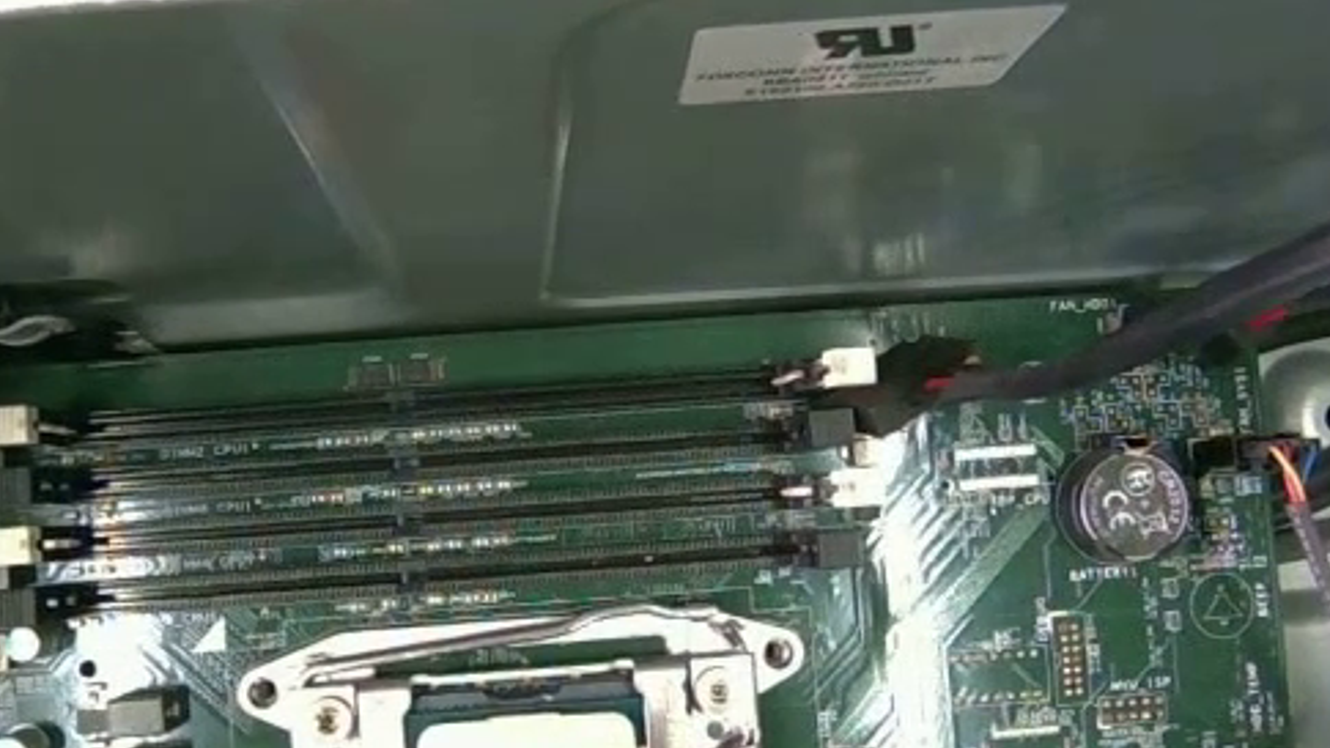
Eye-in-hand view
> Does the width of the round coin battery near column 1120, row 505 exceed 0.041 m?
no
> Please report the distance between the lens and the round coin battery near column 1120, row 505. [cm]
~19.6 cm
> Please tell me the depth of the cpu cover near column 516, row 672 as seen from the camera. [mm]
~191 mm
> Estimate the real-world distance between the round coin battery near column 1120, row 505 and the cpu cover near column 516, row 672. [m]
~0.114 m
